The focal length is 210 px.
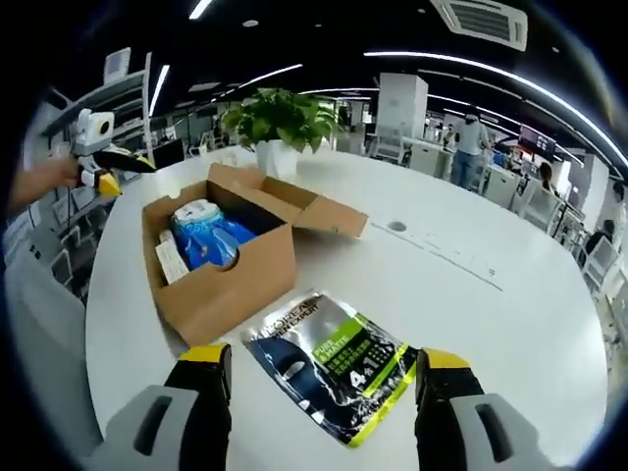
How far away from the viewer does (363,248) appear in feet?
1.094

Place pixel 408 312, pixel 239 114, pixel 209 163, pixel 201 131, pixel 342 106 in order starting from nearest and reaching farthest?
pixel 408 312, pixel 239 114, pixel 209 163, pixel 201 131, pixel 342 106

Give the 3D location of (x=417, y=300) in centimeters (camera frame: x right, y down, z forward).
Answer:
(12.2, 6.3, 24.6)

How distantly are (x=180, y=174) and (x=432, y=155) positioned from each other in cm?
296.2

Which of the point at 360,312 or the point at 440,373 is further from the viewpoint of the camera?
the point at 360,312

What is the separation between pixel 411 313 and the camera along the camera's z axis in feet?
0.754

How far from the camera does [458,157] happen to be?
1.991 m

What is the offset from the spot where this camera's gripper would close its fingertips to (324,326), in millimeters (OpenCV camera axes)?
(-11, 25, 88)

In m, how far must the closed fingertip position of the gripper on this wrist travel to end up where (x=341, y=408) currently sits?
0.081

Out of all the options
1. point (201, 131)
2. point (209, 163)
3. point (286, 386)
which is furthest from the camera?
point (201, 131)

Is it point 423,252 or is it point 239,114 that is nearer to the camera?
point 423,252

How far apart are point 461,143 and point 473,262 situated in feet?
8.132

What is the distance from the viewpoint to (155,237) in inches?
12.37

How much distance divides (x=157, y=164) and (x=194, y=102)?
4418 millimetres

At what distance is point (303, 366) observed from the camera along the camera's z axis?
0.175 meters

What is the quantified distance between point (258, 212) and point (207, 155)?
1405mm

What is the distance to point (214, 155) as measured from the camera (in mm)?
1187

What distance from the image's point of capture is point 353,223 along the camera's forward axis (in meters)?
0.297

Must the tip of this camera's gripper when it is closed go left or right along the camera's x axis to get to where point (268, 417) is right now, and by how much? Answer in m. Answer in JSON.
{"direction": "left", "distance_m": 0.059}

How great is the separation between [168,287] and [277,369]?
0.123 meters

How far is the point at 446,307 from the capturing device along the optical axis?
234 mm

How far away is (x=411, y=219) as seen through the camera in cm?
43.1

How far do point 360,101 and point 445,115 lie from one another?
2646 millimetres

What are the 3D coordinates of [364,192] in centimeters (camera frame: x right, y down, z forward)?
(11.2, -16.3, 54.5)

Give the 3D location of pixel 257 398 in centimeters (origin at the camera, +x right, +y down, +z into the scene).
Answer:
(-6.0, 13.2, 14.6)

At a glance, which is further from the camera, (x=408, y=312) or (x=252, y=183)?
(x=252, y=183)

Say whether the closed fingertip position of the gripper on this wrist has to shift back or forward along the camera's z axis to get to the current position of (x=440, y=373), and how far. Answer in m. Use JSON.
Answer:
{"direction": "back", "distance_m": 0.058}
